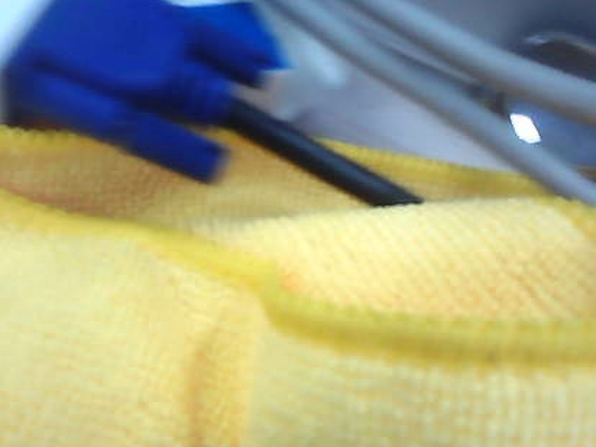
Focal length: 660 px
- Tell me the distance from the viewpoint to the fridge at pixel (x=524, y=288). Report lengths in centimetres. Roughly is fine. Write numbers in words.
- Not in frame.
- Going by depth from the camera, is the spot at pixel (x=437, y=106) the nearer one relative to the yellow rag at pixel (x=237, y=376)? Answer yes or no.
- No.
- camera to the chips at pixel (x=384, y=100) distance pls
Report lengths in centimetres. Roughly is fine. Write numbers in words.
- Not in the image.
